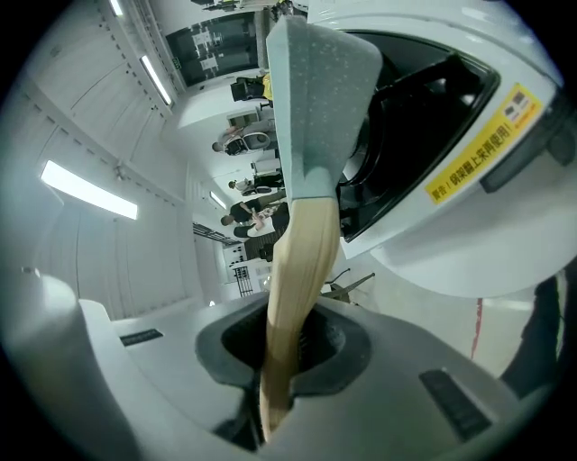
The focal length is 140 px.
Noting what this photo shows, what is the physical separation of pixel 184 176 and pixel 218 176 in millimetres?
1077

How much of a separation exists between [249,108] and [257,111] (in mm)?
171

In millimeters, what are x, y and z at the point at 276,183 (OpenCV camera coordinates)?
(-354, -1256, 3653)

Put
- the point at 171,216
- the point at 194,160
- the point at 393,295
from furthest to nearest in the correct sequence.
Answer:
the point at 194,160 > the point at 171,216 > the point at 393,295

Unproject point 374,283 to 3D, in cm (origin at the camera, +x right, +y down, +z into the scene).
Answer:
(88.2, 56.5, 122.2)

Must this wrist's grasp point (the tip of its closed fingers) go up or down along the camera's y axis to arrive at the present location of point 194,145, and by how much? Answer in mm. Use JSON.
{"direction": "up", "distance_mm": 1898}

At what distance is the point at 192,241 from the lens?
2.476m

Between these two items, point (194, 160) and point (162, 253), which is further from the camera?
point (194, 160)

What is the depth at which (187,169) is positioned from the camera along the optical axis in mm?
2655

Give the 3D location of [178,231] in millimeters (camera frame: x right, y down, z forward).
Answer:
(-2274, 67, 2347)

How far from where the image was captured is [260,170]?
133.29 inches

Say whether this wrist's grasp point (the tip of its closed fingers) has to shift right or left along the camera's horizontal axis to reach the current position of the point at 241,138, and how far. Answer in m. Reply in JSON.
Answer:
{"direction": "left", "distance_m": 0.787}

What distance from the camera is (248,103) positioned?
207.7 centimetres

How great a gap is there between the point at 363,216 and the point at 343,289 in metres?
1.257

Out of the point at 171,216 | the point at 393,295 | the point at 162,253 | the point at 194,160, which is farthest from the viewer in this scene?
the point at 194,160

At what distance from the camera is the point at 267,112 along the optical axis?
2181 millimetres

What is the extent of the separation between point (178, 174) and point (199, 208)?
1067mm

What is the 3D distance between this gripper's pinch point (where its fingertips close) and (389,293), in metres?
1.400

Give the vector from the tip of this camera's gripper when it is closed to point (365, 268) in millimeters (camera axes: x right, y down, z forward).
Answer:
(846, 389, 1248)

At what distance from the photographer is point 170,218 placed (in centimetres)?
218.2

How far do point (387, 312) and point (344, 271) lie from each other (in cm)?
82.5

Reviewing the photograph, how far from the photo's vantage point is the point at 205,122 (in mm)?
2022

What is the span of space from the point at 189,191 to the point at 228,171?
4.080 feet

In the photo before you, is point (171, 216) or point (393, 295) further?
point (171, 216)

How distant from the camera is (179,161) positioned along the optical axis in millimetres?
2598

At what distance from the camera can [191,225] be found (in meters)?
2.561
